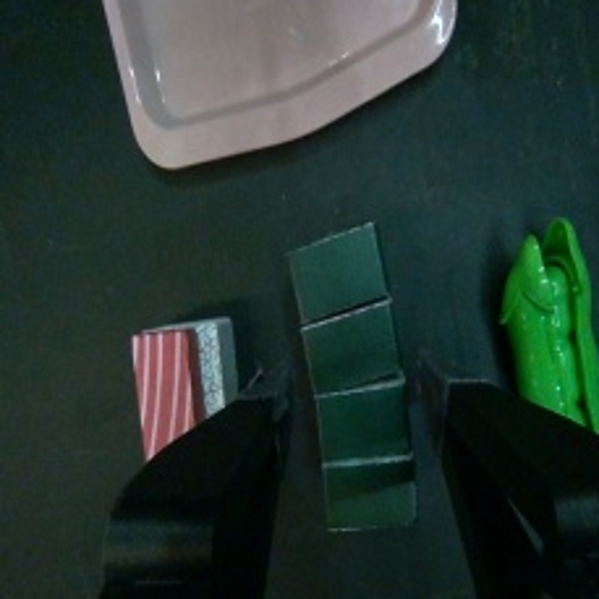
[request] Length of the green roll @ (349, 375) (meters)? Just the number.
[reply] 0.034
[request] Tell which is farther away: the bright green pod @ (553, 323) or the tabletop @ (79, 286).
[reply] tabletop
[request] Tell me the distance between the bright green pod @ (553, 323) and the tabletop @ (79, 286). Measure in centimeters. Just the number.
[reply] 21.4
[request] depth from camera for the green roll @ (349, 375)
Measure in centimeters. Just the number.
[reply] 16.1
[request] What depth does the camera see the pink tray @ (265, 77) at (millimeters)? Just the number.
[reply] 183
